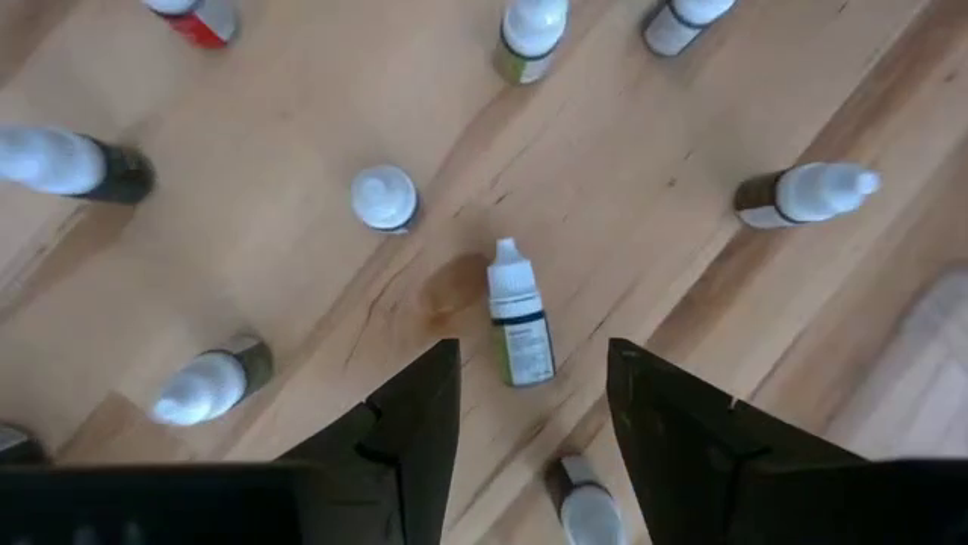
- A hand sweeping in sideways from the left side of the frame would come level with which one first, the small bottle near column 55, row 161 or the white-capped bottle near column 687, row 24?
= the small bottle
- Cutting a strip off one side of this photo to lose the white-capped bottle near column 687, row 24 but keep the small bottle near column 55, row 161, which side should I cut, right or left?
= right
